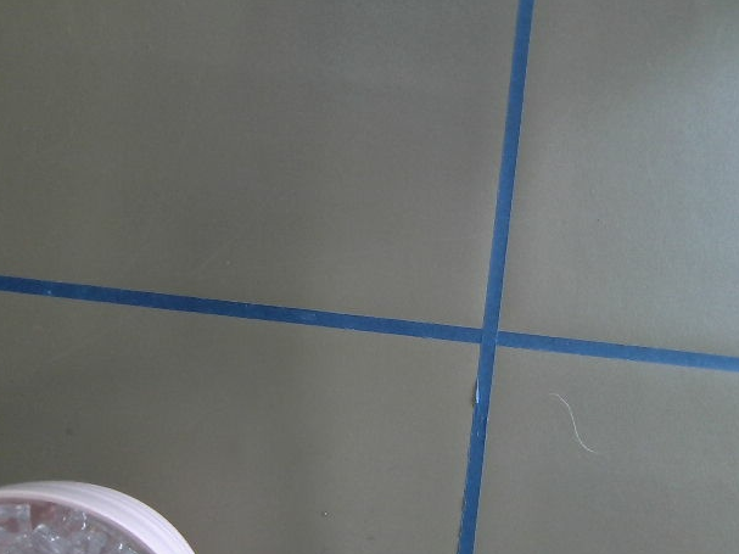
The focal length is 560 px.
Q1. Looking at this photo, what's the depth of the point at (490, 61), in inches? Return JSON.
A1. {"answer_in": 14.9}

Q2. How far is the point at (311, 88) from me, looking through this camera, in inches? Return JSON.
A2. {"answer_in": 14.8}

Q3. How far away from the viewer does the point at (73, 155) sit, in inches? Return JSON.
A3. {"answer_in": 14.6}

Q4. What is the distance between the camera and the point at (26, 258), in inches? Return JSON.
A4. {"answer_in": 14.5}

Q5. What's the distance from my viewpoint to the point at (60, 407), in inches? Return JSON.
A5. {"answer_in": 14.4}

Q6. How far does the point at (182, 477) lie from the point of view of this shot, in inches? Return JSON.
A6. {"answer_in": 14.4}

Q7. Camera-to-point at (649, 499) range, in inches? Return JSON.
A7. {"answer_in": 14.7}

